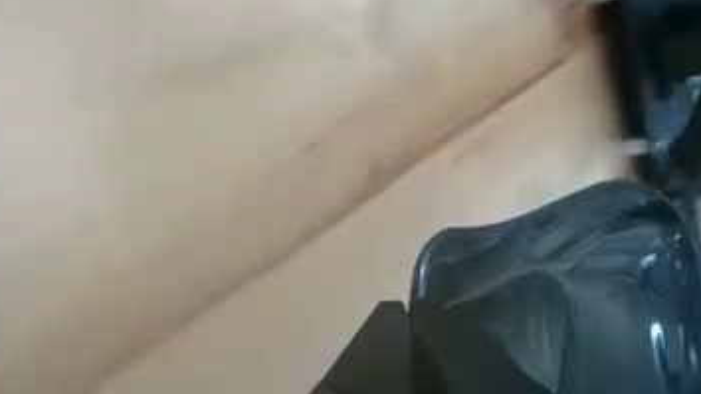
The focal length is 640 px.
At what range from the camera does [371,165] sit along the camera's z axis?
0.263m

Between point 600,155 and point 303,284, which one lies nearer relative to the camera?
point 303,284

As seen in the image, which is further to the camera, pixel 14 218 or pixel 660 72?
pixel 660 72

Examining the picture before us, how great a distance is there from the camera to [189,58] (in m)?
0.203

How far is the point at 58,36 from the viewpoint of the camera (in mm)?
174

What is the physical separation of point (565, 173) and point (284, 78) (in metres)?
0.220

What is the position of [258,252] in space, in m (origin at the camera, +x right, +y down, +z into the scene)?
(-0.032, 0.019, 0.221)

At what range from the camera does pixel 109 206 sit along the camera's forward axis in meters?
0.183

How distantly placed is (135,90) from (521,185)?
0.225 meters

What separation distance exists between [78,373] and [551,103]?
29.7 centimetres

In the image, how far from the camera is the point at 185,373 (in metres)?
0.198

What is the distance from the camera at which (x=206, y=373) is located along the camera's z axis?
0.204 metres

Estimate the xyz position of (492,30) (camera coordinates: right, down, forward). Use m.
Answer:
(0.072, -0.085, 0.332)

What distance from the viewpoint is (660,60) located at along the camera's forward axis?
0.429 metres

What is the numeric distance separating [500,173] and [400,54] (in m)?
0.092

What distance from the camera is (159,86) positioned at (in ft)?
0.641

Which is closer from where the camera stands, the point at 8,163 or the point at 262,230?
the point at 8,163

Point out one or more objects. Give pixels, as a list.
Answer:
- dish (581, 303)
